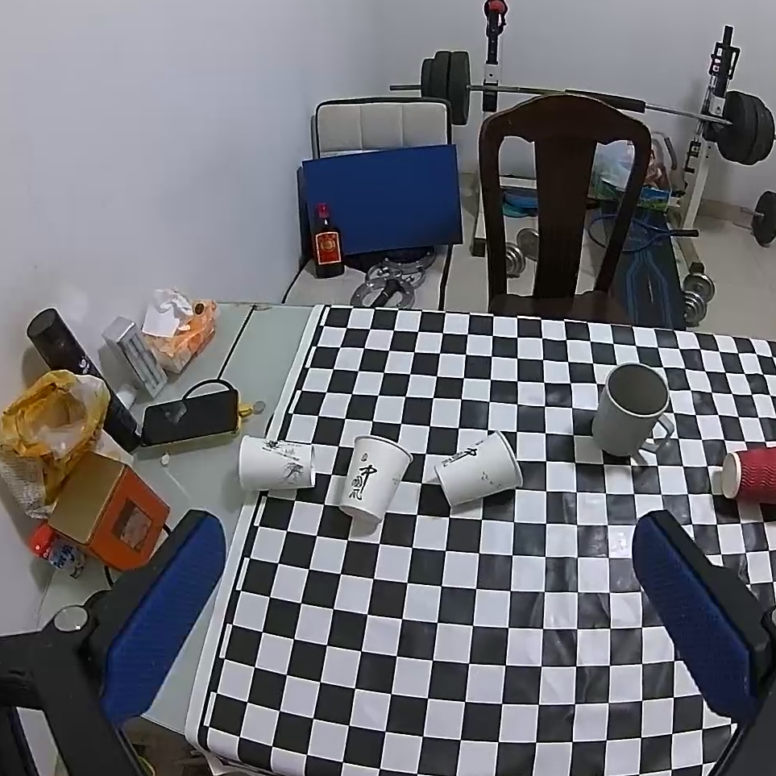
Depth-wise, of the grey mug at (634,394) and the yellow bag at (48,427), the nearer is the yellow bag.
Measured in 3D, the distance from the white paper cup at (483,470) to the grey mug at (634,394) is 8.7 inches.
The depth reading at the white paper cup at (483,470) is 21.1 inches.
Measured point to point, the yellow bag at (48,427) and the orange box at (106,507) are 4.5 inches apart.
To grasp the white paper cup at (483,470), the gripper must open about 2.3 inches.
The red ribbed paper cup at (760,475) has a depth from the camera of 19.5 inches.
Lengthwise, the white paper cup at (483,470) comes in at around 3.5 inches.
